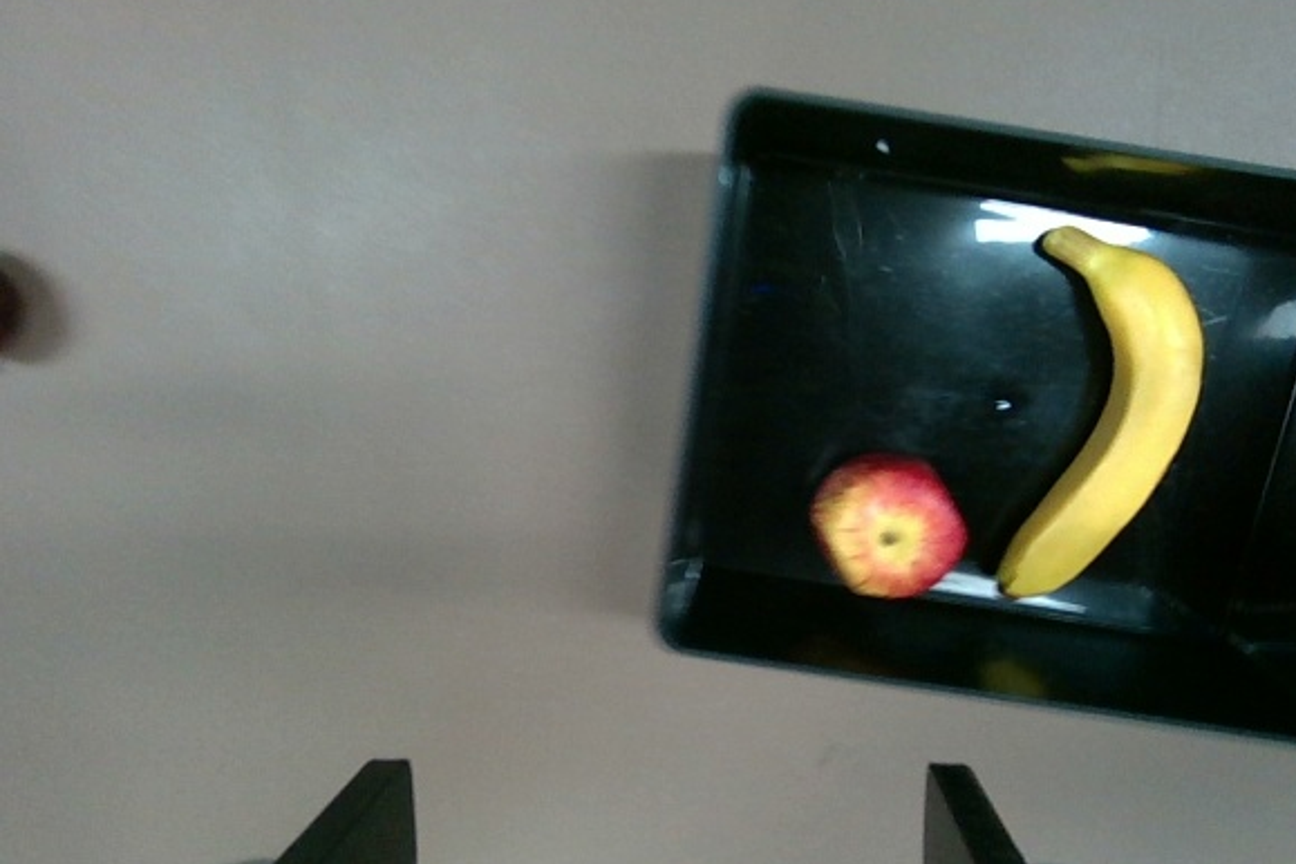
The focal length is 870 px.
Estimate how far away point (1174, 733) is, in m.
0.494
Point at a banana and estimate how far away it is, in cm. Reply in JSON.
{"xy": [1120, 417], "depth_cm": 42.3}
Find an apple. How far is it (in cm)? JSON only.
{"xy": [889, 527], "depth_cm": 40.5}
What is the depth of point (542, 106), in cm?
43.2
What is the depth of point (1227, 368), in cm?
44.4
